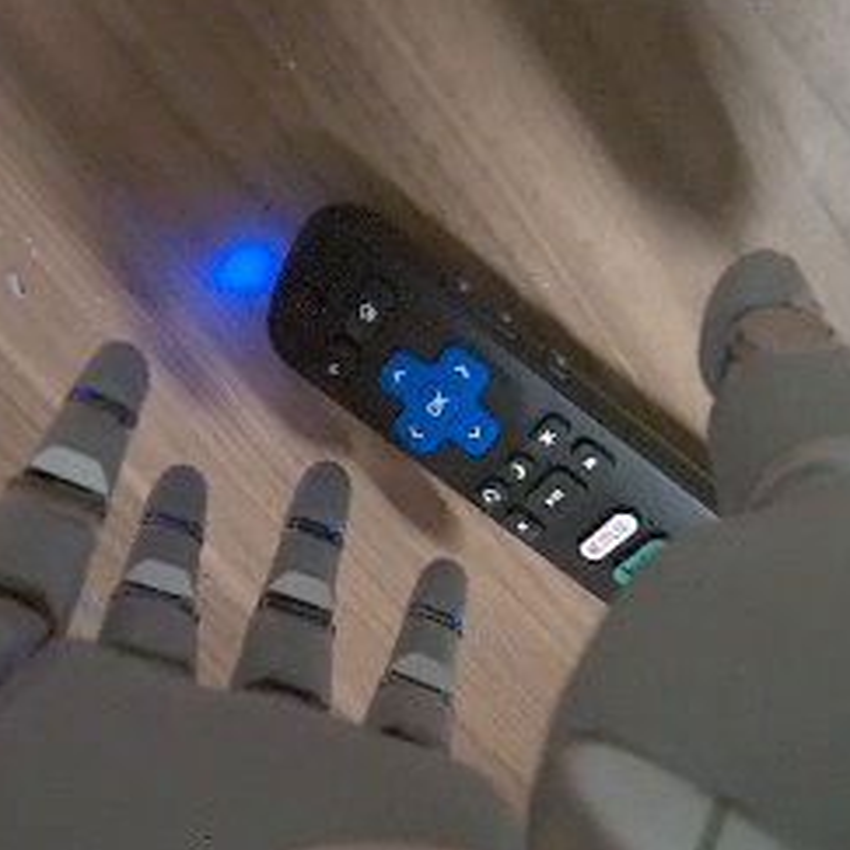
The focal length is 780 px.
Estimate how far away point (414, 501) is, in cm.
22.0
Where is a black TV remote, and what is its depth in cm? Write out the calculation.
Location: (425, 358)
Endpoints: (433, 470), (534, 336)
Size in the image = sqrt((534 - 433)**2 + (470 - 336)**2) = 168 px
Physical size ~ 3.7 cm
Depth = focal length * physical size / size in the image = 780 * 3.7 / 168 = 17.2 cm
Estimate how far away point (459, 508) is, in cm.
21.5
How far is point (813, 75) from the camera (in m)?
0.127
